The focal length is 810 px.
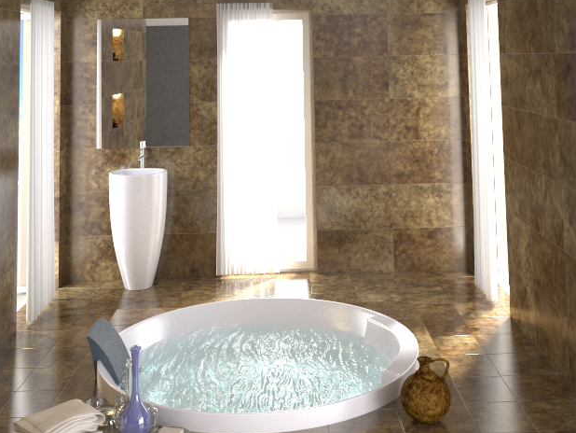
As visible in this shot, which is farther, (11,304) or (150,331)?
(11,304)

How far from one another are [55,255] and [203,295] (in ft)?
4.17

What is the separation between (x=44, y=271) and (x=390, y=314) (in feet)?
8.38

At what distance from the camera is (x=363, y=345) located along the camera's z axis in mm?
5199

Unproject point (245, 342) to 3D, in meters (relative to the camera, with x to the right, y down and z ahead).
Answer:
(-0.25, 0.72, 5.29)

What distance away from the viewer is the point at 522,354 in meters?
5.21

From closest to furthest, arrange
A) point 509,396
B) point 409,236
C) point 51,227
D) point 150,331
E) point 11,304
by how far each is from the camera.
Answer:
point 509,396
point 150,331
point 11,304
point 51,227
point 409,236

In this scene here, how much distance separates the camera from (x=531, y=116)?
194 inches

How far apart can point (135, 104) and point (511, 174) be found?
3117 mm

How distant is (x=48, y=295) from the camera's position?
6433mm

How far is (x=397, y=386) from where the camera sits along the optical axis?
4343 millimetres

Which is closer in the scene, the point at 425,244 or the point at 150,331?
the point at 150,331

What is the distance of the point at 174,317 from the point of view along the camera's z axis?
5480mm

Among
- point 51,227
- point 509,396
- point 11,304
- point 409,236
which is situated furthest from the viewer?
point 409,236

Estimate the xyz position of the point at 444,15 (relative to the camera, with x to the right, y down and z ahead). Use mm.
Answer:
(1329, -1651, 6659)

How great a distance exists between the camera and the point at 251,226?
275 inches

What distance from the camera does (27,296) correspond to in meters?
5.97

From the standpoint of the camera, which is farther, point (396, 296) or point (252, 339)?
point (396, 296)

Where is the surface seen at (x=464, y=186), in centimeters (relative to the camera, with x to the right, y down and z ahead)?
(148, -25, 693)

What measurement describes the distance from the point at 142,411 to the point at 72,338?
196cm

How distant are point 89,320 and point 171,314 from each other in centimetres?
87

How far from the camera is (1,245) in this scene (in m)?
5.46

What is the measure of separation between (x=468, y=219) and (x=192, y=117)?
246 centimetres
